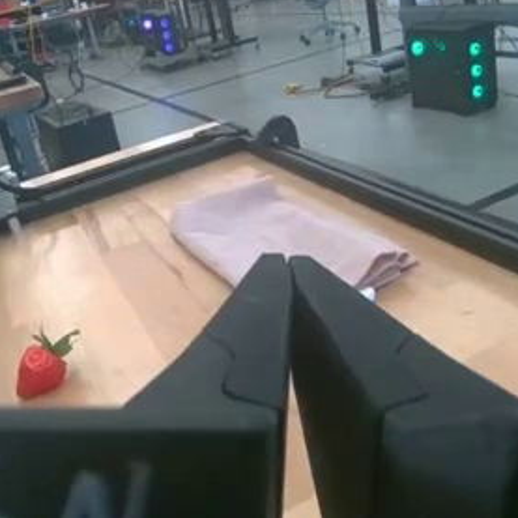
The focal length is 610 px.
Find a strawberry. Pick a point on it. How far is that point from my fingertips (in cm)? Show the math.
Where the fingertips would meet: pixel (292, 292), depth ≈ 10.9 cm
Strawberry: pixel (42, 363), depth ≈ 40.9 cm
Ahead = object depth − fingertip depth = 40.9 − 10.9 = 30.0 cm
Right of the fingertips ≈ -14.0 cm
Down from the fingertips ≈ 10.0 cm
Total distance = √(ahead² + right² + down²) = √(30.0² + (-14.0)² + 10.0²) = 34.6 cm
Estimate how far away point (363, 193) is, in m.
0.59
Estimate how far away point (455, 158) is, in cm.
304.0
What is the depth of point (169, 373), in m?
0.07
